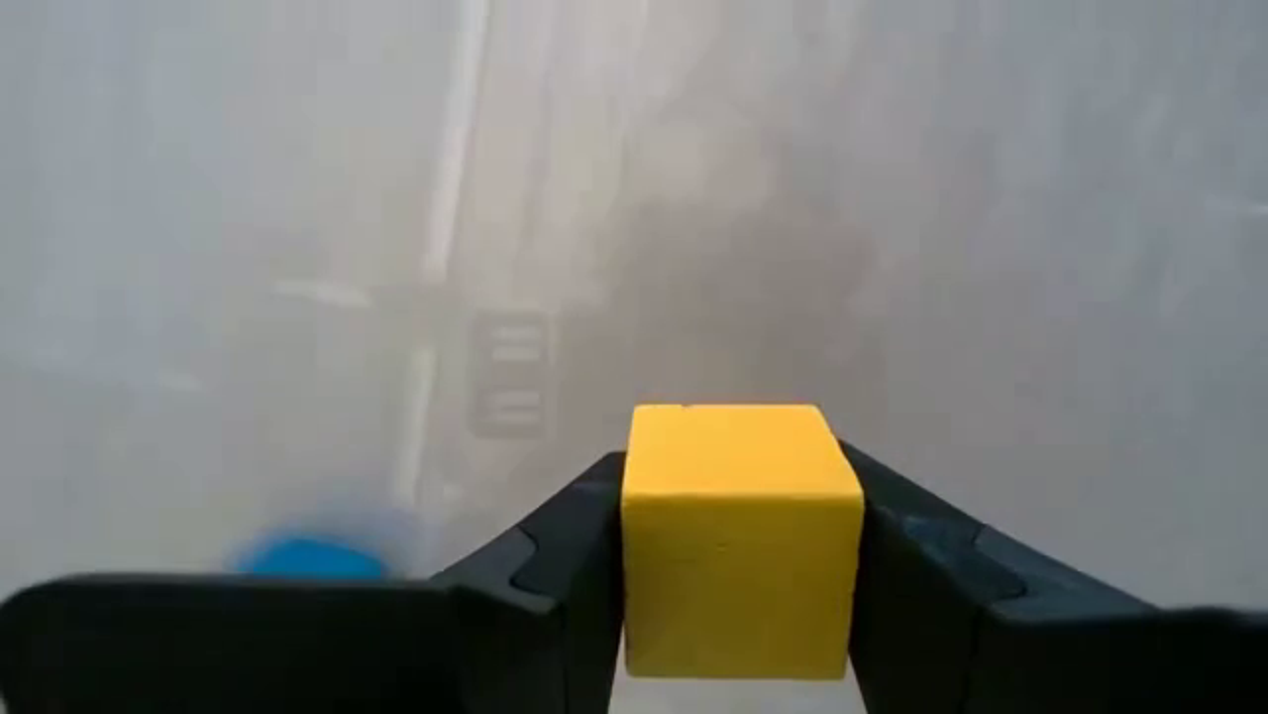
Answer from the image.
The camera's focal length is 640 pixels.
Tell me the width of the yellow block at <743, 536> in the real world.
2.8 cm
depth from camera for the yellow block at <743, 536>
7.5 cm
